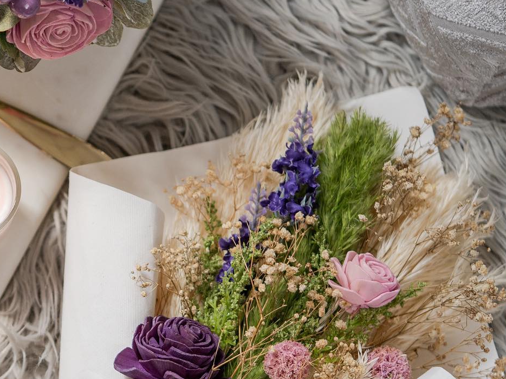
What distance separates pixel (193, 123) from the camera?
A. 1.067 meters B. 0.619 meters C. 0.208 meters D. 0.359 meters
B. 0.619 meters

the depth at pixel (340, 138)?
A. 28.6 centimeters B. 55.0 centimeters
B. 55.0 centimeters

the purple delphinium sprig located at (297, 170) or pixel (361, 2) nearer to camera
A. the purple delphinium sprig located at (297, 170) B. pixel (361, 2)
A. the purple delphinium sprig located at (297, 170)

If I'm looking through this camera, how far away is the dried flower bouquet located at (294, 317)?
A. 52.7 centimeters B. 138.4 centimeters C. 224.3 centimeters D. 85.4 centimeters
A. 52.7 centimeters

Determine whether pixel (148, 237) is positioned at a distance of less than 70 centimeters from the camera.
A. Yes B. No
A. Yes

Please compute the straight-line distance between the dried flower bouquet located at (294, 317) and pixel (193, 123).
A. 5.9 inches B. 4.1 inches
A. 5.9 inches

